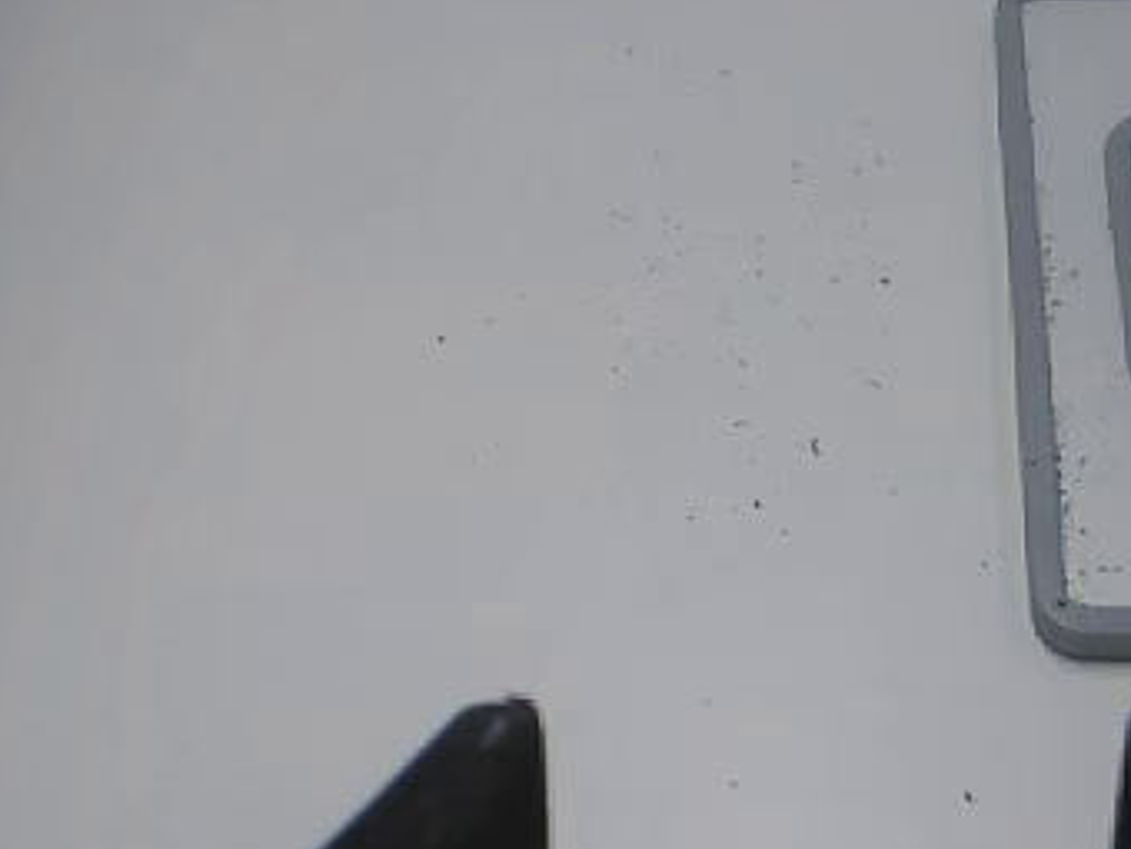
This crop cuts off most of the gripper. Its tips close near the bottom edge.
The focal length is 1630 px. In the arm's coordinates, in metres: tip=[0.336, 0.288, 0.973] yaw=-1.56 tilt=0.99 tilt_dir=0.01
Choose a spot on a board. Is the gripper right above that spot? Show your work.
Board: pixel (1059, 311)
Where the gripper would land: below the picture
Gap right in the picture ≈ 0.063 m
Gap up in the picture ≈ 0.221 m
Picture right, in the arm's axes = (cos(yaw), sin(yaw)) = (cos(-1.56), sin(-1.56)) = (0.011, -1.000)
Picture up, in the arm's axes = (-sin(yaw), cos(yaw)) = (1.000, 0.011)
Move = gap right × picture right + gap up × picture up = 0.063 × (0.011, -1.000) + 0.221 × (1.000, 0.011) = (0.222, -0.061) m
Target = tip + move = (0.336, 0.288) + (0.222, -0.061) = (0.558, 0.227) m
Distance to move = √(0.222² + (-0.061)²) = 0.230 m
Lined up (within 0.02 m)? 0.230 ≥ 0.02, so no
